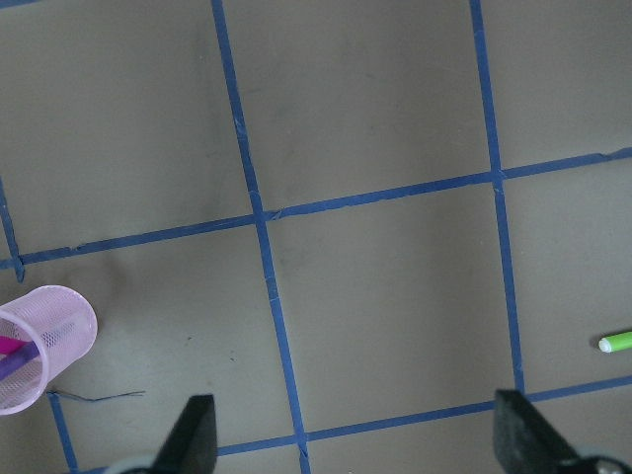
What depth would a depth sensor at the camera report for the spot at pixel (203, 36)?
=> About 42.6 cm
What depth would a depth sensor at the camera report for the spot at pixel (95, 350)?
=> About 46.8 cm
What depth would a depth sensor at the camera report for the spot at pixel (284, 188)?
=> About 44.9 cm
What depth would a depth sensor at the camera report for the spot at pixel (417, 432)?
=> About 49.0 cm
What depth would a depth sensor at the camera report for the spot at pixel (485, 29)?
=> About 43.1 cm
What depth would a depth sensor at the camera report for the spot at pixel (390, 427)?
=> About 48.8 cm
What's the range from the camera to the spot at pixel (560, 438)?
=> About 11.5 cm
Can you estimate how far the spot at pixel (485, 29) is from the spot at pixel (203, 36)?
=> About 26.5 cm
